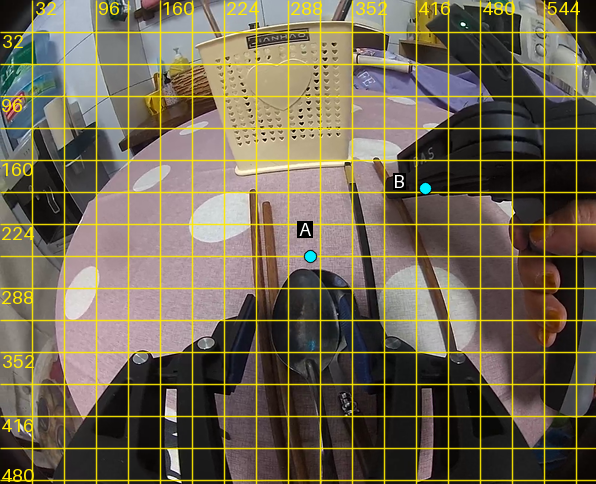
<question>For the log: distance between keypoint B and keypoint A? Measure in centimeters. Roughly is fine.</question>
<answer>9</answer>
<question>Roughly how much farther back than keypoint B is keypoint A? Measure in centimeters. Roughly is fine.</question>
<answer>4</answer>
